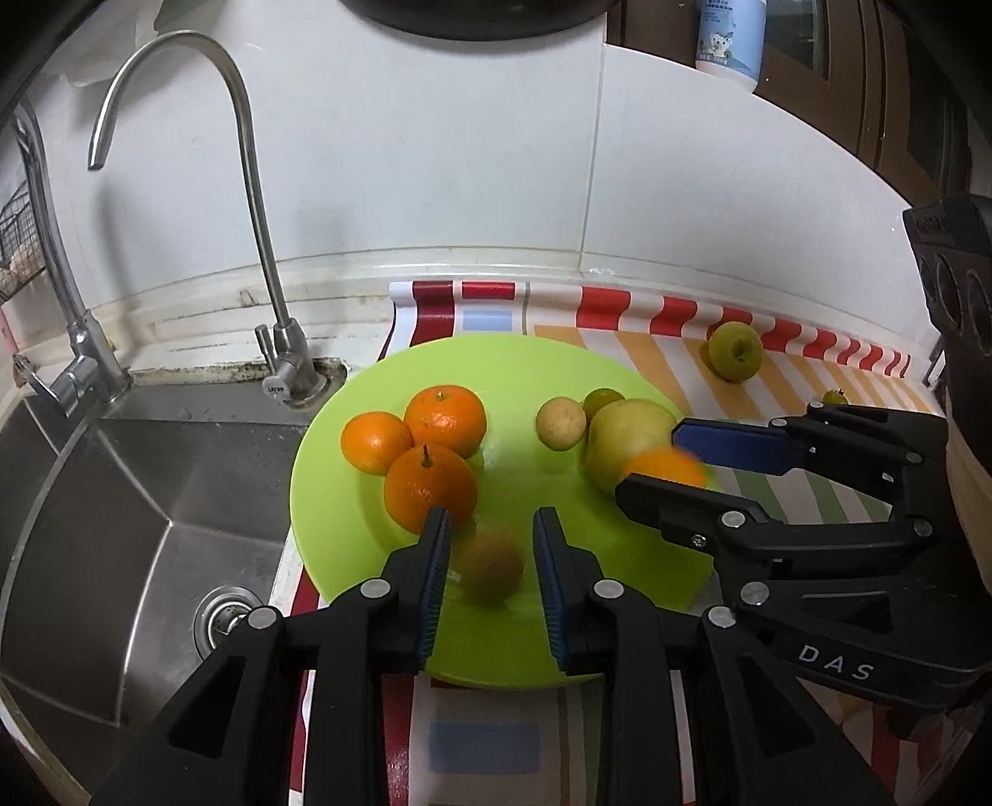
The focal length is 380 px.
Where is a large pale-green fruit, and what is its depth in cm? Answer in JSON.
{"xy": [625, 429], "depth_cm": 16.2}
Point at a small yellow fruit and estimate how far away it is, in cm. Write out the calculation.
Pixel: (559, 423)
Endpoints: (542, 442), (579, 405)
Apparent size = √((579 - 542)² + (442 - 405)²) = 52 px
Physical size ≈ 2.8 cm
Depth = focal length × physical size / apparent size = 380 × 2.8 / 52 = 20.5 cm
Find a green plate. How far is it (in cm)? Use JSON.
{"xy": [342, 527], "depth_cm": 15.4}
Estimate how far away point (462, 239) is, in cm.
28.2
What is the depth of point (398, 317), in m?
0.31
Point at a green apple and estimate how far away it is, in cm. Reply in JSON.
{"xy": [735, 351], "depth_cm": 25.2}
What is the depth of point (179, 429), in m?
0.24
